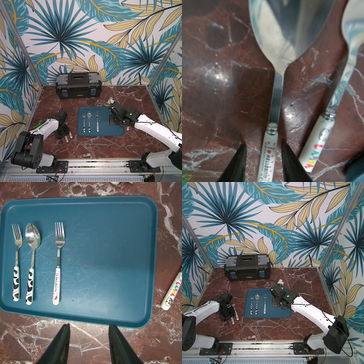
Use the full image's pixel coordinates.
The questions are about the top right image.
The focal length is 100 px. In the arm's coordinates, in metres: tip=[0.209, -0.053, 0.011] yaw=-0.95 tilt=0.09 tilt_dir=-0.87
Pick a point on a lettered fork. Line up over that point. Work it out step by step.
Lettered fork: at (338, 94)
Going straight down, the gripper lands at: (263, 148)
Error right in the picture ≈ 0.050 m
Error up in the picture ≈ 0.056 m
Picture right, in the arm's axes = (cos(yaw), sin(yaw)) = (cos(-0.95), sin(-0.95)) = (0.582, -0.813)
Picture up, in the arm's axes = (-sin(yaw), cos(yaw)) = (0.813, 0.582)
Move = error right × picture right + error up × picture up = 0.050 × (0.582, -0.813) + 0.056 × (0.813, 0.582) = (0.075, -0.008) m
Target = tip + move = (0.209, -0.053) + (0.075, -0.008) = (0.284, -0.061) m
Length of the move = √(0.075² + (-0.008)²) = 0.075 m
Already lined up (within 0.02 m)? 0.075 ≥ 0.02, so no
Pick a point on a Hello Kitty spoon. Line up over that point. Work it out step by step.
Hello Kitty spoon: at (276, 88)
Going straight down, the gripper lands at: (263, 148)
Error right in the picture ≈ 0.009 m
Error up in the picture ≈ 0.060 m
Picture right, in the arm's axes = (cos(yaw), sin(yaw)) = (cos(-0.95), sin(-0.95)) = (0.582, -0.813)
Picture up, in the arm's axes = (-sin(yaw), cos(yaw)) = (0.813, 0.582)
Move = error right × picture right + error up × picture up = 0.009 × (0.582, -0.813) + 0.060 × (0.813, 0.582) = (0.054, 0.028) m
Target = tip + move = (0.209, -0.053) + (0.054, 0.028) = (0.263, -0.025) m
Length of the move = √(0.054² + 0.028²) = 0.061 m
Already lined up (within 0.02 m)? 0.061 ≥ 0.02, so no
